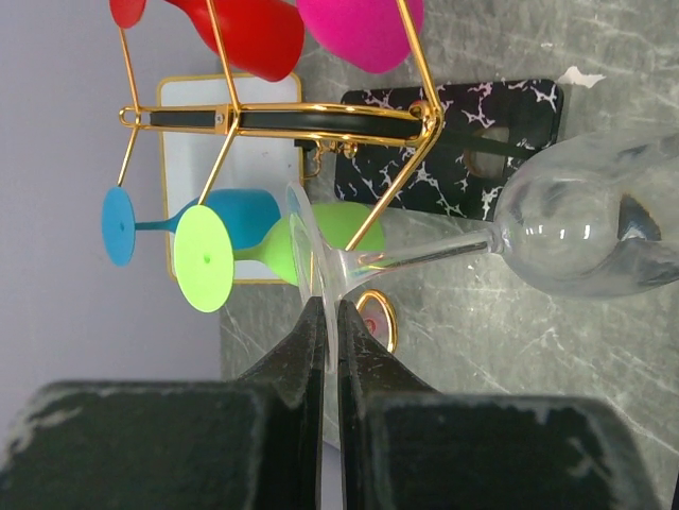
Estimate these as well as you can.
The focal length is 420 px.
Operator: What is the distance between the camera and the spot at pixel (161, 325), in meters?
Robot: Close to 0.722 m.
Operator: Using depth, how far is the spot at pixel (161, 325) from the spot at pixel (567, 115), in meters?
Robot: roughly 0.671 m
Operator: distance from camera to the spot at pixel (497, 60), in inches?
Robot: Roughly 16.8 in.
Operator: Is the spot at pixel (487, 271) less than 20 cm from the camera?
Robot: nope
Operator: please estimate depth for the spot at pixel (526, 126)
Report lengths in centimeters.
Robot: Roughly 39.8 cm.
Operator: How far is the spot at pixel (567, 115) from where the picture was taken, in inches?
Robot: Roughly 15.4 in from the viewpoint.
